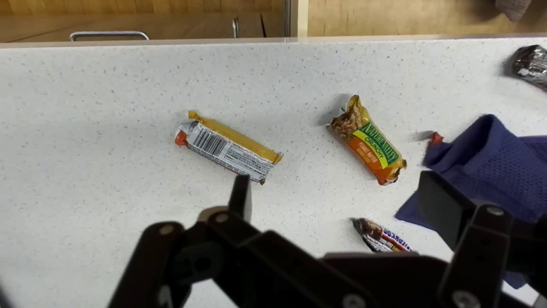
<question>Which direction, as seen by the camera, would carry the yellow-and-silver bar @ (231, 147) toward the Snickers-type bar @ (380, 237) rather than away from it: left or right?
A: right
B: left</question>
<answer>A: right</answer>
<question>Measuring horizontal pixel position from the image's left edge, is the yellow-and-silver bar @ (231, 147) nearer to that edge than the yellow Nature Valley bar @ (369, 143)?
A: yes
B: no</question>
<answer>A: yes</answer>
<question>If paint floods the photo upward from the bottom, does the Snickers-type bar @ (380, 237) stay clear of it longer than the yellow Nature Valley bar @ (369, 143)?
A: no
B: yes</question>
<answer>A: no</answer>
